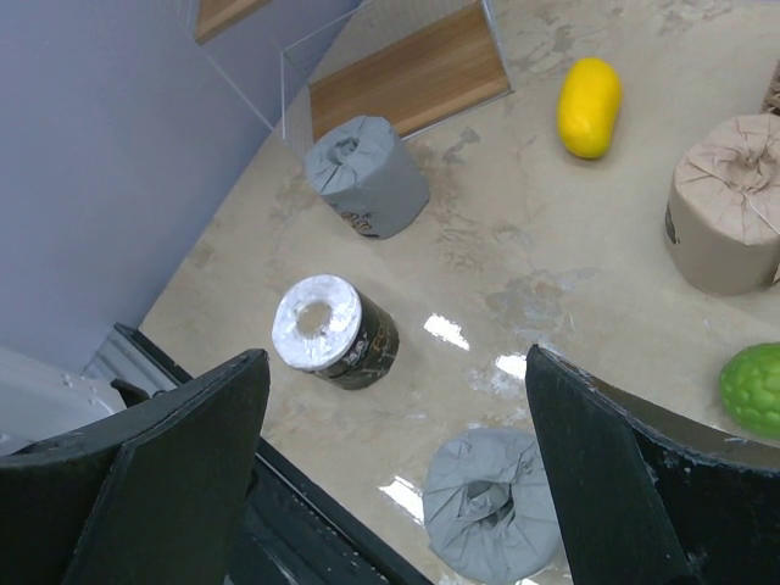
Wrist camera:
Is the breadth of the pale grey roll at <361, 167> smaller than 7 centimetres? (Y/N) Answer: N
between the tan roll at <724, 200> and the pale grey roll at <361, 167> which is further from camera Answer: the pale grey roll
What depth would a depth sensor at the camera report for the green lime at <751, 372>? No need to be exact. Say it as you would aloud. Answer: thirty-five centimetres
